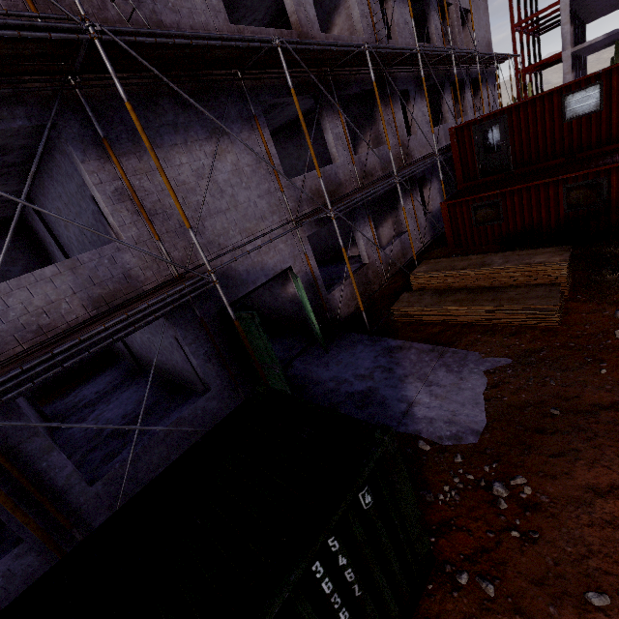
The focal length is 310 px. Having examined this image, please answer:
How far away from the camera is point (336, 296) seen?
11.3m

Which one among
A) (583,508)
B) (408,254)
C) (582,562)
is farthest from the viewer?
(408,254)

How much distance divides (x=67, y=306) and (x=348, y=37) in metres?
13.2

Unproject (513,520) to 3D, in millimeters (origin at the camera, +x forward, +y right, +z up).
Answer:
(4426, 2911, -3022)

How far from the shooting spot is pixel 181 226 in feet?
23.7

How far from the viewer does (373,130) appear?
563 inches

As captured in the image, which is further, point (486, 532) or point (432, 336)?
point (432, 336)

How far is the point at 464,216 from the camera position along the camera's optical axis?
12680 millimetres

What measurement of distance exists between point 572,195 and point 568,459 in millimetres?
9539

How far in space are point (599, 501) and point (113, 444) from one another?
35.8 ft

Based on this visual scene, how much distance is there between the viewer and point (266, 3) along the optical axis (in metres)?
12.7

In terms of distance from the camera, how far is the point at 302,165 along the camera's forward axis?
58.1 ft

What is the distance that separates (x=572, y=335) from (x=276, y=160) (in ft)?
29.6

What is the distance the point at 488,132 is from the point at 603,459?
42.7 ft

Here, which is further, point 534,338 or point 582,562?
point 534,338

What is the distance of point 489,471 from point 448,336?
436 centimetres

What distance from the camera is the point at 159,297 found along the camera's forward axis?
5.23 metres

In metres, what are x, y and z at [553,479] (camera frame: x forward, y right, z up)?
(4.63, 3.65, -2.54)

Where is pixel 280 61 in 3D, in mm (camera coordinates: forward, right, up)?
(8297, -791, 6650)

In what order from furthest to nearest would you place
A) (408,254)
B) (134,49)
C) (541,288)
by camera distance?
(408,254)
(541,288)
(134,49)

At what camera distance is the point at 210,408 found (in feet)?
25.6

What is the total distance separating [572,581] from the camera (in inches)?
147
